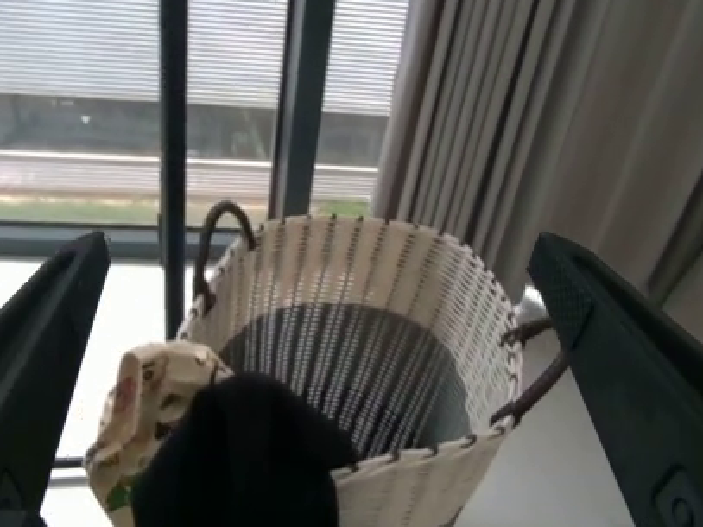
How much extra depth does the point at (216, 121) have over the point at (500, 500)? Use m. Approximately 0.367 m.
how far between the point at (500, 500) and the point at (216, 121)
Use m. Approximately 1.007 m.
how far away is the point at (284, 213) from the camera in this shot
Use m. Approximately 1.355 m.
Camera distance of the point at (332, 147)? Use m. Approximately 1.400 m.
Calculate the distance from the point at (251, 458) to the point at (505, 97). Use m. Approximately 1.011 m.
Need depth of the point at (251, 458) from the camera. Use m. Approximately 0.346 m.
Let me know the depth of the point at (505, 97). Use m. Approximately 1.172 m.
